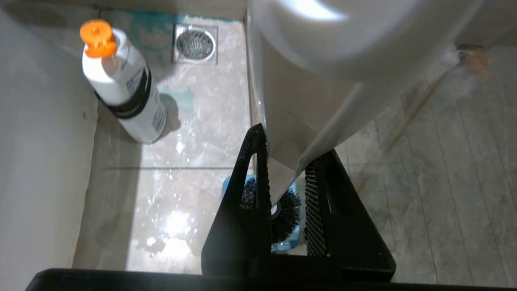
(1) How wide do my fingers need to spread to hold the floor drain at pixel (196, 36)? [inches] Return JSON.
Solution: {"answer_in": 3.6}
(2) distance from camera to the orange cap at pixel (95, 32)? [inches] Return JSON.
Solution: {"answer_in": 10.7}
